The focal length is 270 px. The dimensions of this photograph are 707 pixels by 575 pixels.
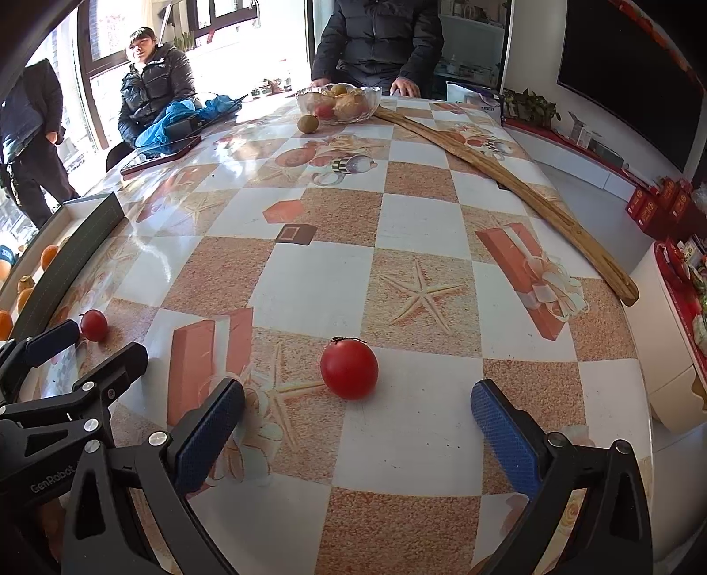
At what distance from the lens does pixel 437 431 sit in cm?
10.2

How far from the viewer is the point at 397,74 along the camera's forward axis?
82.1cm

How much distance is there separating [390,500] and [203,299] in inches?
5.57

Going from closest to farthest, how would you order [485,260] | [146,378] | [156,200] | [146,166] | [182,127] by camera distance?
[146,378]
[485,260]
[156,200]
[146,166]
[182,127]

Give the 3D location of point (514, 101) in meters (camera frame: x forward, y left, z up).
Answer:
(1.304, -1.125, 1.434)

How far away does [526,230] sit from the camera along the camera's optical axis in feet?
0.585

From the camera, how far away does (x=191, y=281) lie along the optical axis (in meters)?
0.151

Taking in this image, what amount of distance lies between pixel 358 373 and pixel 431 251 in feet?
0.319

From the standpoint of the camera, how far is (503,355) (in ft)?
0.397

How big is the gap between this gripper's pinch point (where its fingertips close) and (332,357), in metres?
0.032

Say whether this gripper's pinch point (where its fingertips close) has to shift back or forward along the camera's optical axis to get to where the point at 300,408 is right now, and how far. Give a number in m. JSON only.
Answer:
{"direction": "back", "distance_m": 0.021}

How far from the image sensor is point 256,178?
22.5 cm

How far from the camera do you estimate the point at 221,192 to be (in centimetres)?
21.5

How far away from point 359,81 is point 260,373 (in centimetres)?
124.7

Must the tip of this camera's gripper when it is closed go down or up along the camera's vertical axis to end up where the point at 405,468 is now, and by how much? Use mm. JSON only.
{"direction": "down", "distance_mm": 29}

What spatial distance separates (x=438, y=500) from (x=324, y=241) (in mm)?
153

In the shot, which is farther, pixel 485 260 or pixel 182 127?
pixel 182 127

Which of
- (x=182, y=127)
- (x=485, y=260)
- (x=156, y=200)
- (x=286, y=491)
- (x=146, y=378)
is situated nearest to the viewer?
(x=286, y=491)

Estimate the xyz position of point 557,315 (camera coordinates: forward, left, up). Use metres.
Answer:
(0.133, -0.122, -0.008)

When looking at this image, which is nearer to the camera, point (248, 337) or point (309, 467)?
point (309, 467)

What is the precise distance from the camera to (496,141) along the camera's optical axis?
289mm

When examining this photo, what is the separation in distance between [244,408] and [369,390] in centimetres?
5.5

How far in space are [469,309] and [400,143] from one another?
0.231 meters

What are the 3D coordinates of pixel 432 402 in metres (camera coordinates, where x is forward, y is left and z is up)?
(0.110, -0.033, -0.043)

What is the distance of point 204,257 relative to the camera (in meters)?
0.163

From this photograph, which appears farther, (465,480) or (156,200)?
(156,200)

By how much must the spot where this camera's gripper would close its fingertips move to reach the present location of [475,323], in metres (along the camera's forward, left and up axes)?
(0.003, -0.061, 0.025)
